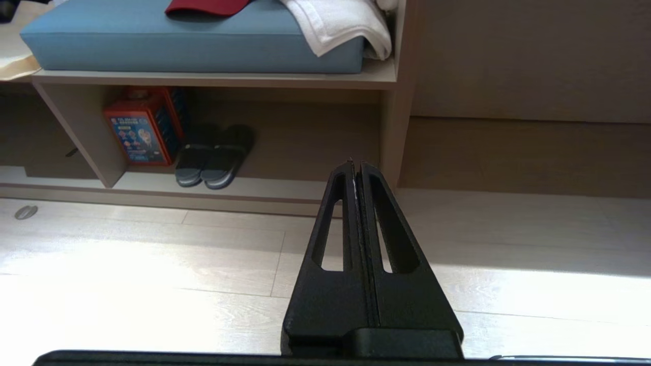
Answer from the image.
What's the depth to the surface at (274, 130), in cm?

114cm.

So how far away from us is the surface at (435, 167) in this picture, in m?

1.09m.

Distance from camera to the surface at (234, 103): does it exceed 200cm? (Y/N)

N.

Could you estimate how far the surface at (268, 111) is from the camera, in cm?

122cm.

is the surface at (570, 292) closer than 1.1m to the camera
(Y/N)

Y.

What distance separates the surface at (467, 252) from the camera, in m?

0.87m.

